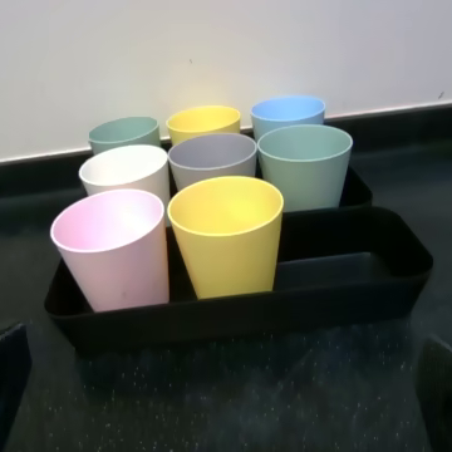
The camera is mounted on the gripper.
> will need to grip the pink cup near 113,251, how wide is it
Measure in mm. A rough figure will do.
65
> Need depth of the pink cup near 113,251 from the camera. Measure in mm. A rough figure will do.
241
